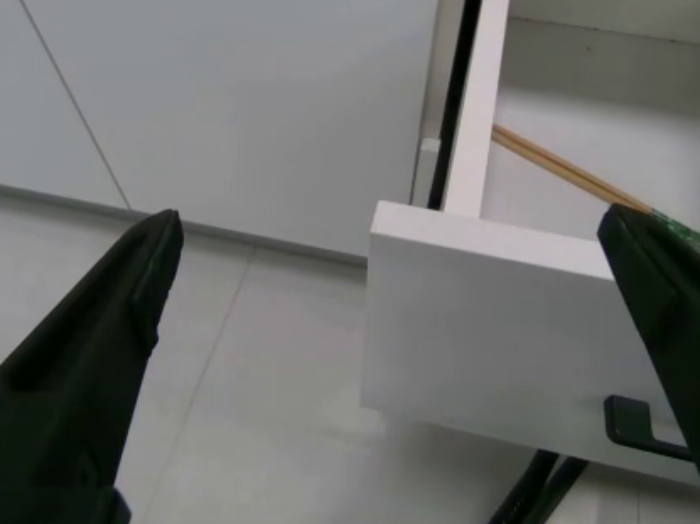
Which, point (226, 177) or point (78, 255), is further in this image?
point (78, 255)

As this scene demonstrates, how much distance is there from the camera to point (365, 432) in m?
0.722

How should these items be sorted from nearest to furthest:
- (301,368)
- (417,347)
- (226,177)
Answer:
(417,347)
(226,177)
(301,368)

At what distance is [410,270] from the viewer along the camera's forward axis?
0.744 ft

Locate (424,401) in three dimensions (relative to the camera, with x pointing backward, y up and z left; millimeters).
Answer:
(-362, -92, -49)

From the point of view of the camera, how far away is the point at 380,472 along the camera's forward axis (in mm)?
691

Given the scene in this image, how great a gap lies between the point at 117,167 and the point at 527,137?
0.505m

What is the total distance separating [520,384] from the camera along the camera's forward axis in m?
0.305

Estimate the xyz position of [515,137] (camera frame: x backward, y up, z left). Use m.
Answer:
(-0.486, 0.112, -0.148)

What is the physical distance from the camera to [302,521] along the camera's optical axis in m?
0.667

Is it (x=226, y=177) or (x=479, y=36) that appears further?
(x=226, y=177)

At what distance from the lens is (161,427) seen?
73.3cm

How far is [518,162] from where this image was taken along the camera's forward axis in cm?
47.6

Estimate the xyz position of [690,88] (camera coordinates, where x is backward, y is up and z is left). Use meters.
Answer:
(-0.532, 0.172, -0.337)

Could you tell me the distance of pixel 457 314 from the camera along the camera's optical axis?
0.824 ft

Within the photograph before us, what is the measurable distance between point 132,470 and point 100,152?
1.337 feet

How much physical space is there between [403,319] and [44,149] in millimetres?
642

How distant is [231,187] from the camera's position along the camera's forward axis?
0.674m

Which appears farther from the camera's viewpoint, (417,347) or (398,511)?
(398,511)

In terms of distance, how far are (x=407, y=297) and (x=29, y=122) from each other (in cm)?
63.5

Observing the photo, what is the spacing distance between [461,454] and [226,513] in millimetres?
301

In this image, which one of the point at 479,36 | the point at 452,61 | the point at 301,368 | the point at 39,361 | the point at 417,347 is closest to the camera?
the point at 39,361

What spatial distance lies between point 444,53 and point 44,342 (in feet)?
1.437
